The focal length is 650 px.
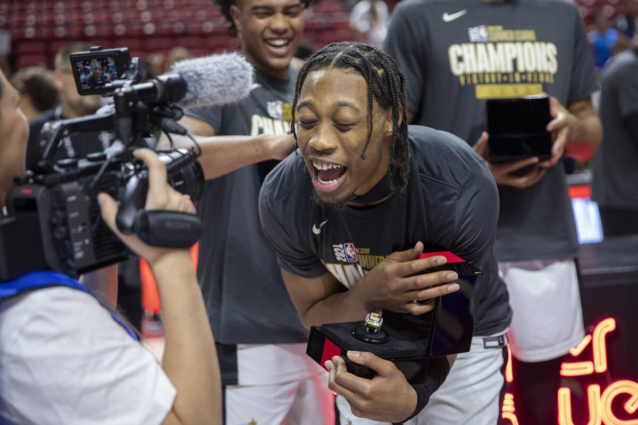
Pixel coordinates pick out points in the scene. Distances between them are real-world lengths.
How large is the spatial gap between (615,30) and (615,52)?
2972 mm

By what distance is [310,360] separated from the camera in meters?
2.11

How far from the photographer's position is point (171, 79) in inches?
56.3

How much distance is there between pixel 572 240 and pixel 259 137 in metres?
1.13

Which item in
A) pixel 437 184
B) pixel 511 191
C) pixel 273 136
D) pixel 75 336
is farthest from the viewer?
pixel 511 191

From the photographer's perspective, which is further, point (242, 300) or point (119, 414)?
point (242, 300)

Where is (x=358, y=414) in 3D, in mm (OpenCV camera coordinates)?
(85, 440, 1406)

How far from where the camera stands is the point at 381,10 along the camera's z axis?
849cm

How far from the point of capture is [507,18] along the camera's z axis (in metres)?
2.13

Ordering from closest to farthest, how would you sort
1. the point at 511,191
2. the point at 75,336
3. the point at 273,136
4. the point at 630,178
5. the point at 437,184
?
1. the point at 75,336
2. the point at 437,184
3. the point at 273,136
4. the point at 511,191
5. the point at 630,178

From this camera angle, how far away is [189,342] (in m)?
1.10

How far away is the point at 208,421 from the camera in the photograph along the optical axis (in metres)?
1.11

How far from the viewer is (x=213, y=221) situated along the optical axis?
81.5 inches

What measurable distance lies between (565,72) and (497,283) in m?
0.88

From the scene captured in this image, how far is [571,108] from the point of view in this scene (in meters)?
2.30

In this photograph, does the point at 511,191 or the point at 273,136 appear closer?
the point at 273,136

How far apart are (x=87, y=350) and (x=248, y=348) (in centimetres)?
109

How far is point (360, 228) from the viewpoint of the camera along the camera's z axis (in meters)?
1.56

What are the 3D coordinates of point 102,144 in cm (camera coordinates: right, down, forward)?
(-116, -37, 346)

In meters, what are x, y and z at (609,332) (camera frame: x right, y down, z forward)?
(1.14, 0.47, 2.54)

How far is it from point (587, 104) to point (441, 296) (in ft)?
4.29

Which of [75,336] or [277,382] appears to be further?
[277,382]

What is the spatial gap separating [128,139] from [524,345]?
158cm
